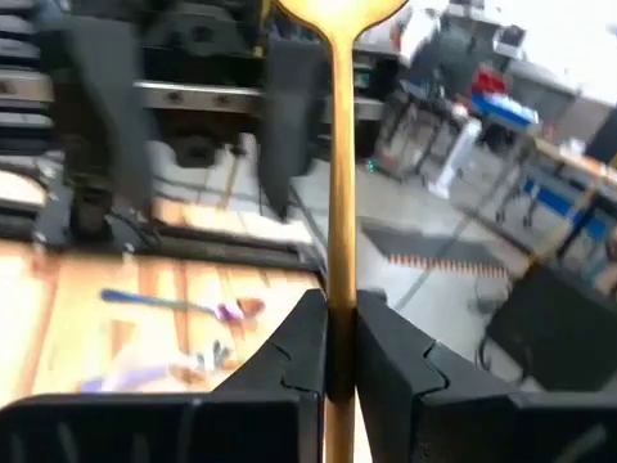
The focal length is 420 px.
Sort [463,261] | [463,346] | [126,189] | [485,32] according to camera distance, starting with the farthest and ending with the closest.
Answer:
1. [485,32]
2. [463,261]
3. [463,346]
4. [126,189]

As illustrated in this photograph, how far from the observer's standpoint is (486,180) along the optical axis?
4791mm

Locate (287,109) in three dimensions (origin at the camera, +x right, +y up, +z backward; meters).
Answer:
(-0.008, 0.047, -0.162)

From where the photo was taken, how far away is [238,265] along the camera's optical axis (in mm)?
668

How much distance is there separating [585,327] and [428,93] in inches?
122.21

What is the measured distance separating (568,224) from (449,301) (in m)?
1.224

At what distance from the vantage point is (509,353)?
2214mm

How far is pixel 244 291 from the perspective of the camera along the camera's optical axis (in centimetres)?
61.9

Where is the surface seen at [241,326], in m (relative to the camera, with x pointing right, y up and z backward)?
(-0.090, -0.125, -0.551)

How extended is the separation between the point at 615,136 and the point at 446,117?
2261 mm

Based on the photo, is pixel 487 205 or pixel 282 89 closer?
pixel 282 89

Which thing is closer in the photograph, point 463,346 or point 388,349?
point 388,349

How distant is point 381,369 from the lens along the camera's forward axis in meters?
0.079

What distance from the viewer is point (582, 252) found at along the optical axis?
312.8 cm

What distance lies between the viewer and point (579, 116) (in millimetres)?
4213

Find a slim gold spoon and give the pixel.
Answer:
(339, 193)

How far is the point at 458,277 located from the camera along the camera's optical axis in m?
2.960

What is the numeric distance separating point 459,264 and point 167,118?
3.232m
